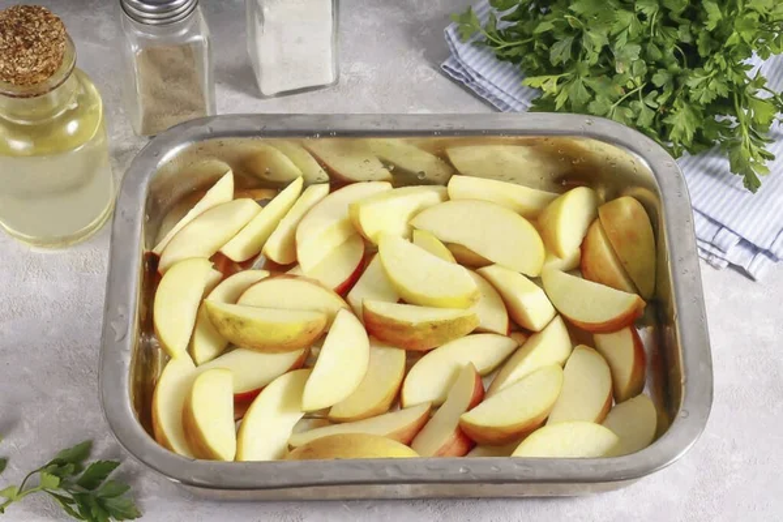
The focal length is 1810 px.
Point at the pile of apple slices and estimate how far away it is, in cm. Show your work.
Position in the image: (403, 320)
Edges: (157, 324), (638, 316)
Span in pixels = √((638 − 157)² + (324 − 316)²) = 481 px
Real span ≈ 24.9 cm
Distance = focal length × real span / span in pixels = 1810 × 24.9 / 481 = 93.7 cm
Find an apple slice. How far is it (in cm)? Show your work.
Position in the image: (373, 426)
Edges: (289, 440), (428, 419)
Span in pixels = √((428 − 289)² + (440 − 419)²) = 141 px
Real span ≈ 7.0 cm
Distance = focal length × real span / span in pixels = 1810 × 7.0 / 141 = 89.9 cm
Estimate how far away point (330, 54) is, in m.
1.064
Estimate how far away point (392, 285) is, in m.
0.946
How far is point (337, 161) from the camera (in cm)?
98.0
